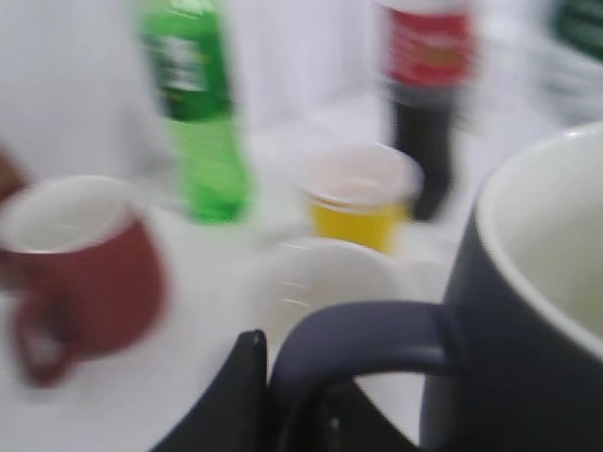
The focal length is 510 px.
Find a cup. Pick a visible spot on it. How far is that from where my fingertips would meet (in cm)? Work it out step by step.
Where the fingertips would meet: at (281, 383), depth ≈ 12.0 cm
Cup: at (72, 226), depth ≈ 32.8 cm
Ahead = object depth - fingertip depth = 32.8 - 12.0 = 20.8 cm
Right of the fingertips ≈ -12.9 cm
Down from the fingertips ≈ -3.9 cm
Total distance = √(ahead² + right² + down²) = √(20.8² + (-12.9)² + (-3.9)²) = 24.8 cm
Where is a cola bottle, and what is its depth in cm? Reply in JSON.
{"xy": [430, 31], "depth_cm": 33.0}
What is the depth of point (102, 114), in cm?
45.0
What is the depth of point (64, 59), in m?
0.41
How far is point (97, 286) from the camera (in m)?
0.28
